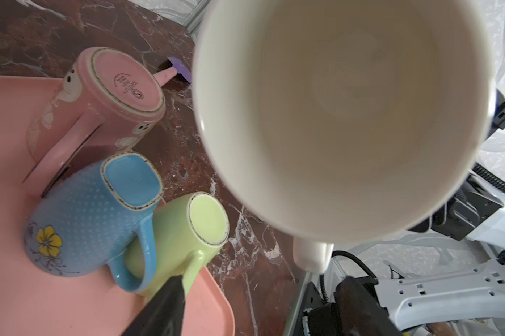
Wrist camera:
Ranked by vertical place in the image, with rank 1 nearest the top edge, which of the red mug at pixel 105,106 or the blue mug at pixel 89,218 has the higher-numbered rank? The blue mug
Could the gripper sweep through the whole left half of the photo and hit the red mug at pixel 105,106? Yes
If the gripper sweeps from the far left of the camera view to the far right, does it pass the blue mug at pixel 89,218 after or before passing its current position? Before
